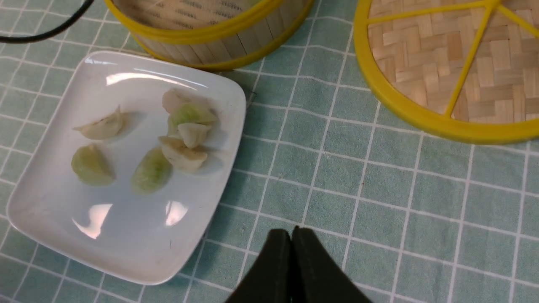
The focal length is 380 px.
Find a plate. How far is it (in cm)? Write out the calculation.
Location: (50, 202)
Edges: (82, 263), (181, 66)
Span in pixels = √((181 - 82)² + (263 - 66)²) = 220 px
True span ≈ 23.8 cm
Depth = focal length · true span / span in pixels = 380 · 23.8 / 220 = 41.1 cm
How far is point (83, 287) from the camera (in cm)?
40.7
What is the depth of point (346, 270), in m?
0.360
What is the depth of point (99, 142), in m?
0.451
